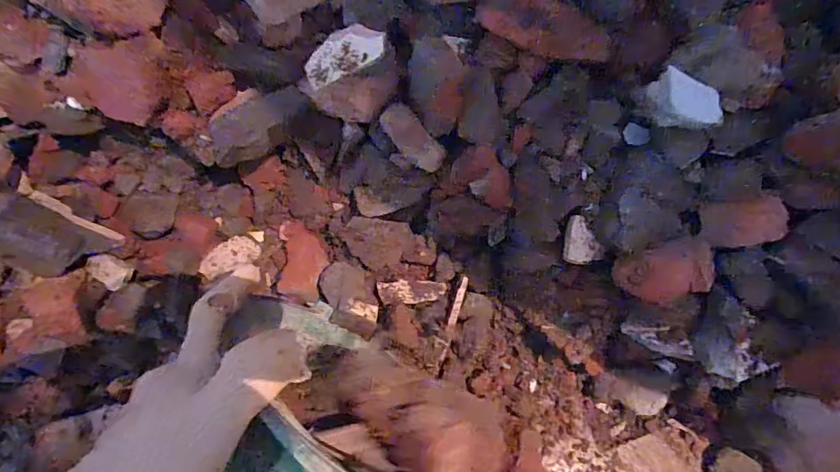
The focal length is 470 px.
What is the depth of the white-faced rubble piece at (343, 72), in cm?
44.1
